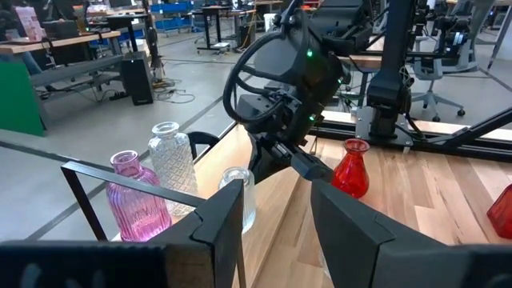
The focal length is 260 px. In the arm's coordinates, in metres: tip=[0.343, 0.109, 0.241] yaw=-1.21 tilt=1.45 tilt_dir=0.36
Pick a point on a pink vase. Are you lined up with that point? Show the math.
Pink vase: pixel (137, 203)
Going straight down, the gripper lands: below the image
Error right in the image ~ -0.155 m
Error up in the image ~ 0.147 m
Image right, in the arm's axes = (cos(yaw), sin(yaw)) = (cos(-1.21), sin(-1.21)) = (0.353, -0.936)
Image up, in the arm's axes = (-sin(yaw), cos(yaw)) = (0.936, 0.353)
Move = error right * image right + error up * image up = -0.155 * (0.353, -0.936) + 0.147 * (0.936, 0.353) = (0.083, 0.197) m
New position = tip + move = (0.343, 0.109) + (0.083, 0.197) = (0.426, 0.306) m
Distance to move = sqrt(0.083**2 + 0.197**2) = 0.214 m
Lined up (within 0.02 m)? 0.214 >= 0.02, so no
